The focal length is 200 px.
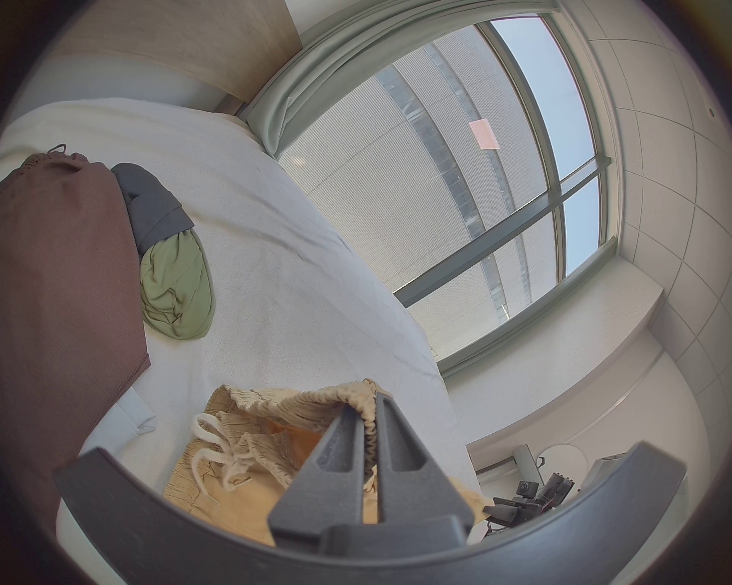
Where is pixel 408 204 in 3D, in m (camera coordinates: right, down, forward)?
(0.274, -0.571, 1.200)

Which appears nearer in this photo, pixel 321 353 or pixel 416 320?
pixel 321 353

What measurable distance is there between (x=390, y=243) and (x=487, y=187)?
81.6 centimetres

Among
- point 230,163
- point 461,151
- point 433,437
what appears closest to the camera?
point 230,163

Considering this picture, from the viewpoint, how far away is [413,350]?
40.05 inches

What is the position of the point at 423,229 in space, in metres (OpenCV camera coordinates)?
(0.402, -0.440, 1.314)

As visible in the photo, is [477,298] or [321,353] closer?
[321,353]

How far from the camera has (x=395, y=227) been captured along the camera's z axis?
1.287 metres

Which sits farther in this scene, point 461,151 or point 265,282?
point 461,151

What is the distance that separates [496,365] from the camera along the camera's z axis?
65.38 inches

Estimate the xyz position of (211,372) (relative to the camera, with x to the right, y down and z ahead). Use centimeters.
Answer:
(-18.1, 9.4, 18.5)

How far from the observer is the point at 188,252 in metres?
0.203

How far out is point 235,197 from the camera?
1.287 feet

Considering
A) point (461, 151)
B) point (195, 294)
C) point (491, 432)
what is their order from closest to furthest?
point (195, 294), point (461, 151), point (491, 432)

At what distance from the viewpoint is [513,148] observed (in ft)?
3.233

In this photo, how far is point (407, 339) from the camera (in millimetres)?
1024

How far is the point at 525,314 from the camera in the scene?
160.7 centimetres

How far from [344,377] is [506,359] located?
194.7 centimetres

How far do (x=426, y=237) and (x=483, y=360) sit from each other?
1.401m

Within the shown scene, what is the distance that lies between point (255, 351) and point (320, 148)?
1115 mm

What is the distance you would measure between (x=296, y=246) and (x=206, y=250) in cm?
30.3

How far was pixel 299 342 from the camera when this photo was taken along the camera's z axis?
1.152ft

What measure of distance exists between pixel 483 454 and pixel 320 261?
2634 millimetres
